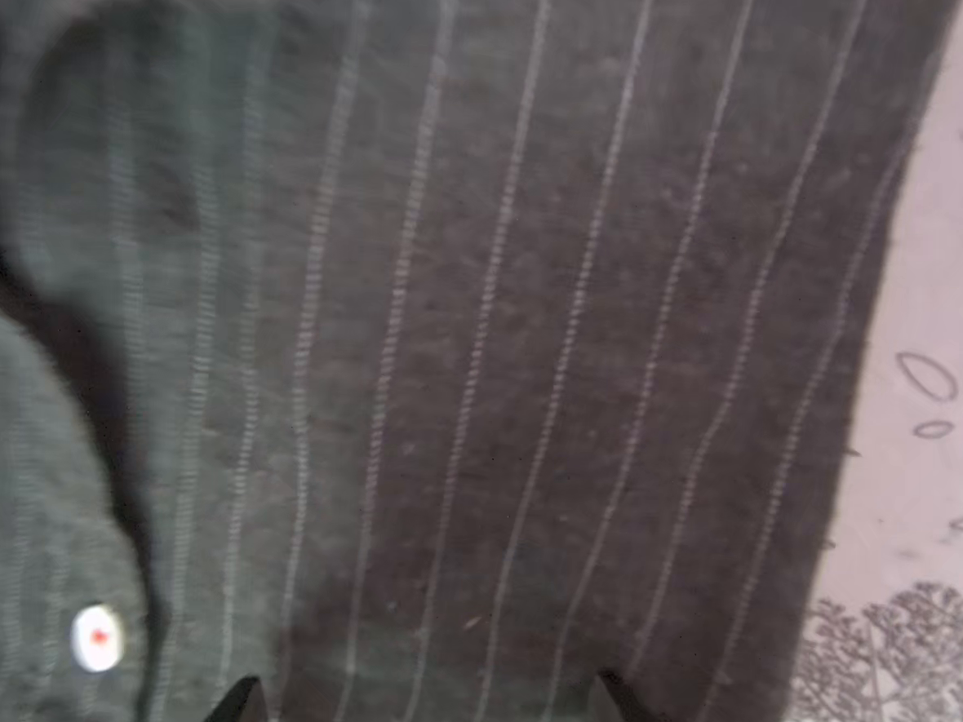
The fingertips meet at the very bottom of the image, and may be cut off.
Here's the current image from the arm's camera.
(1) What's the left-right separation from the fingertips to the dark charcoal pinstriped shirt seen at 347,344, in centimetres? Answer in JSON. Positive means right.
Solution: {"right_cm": -1.3}
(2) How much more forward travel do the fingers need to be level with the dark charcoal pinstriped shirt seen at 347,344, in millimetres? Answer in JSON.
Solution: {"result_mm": 30}
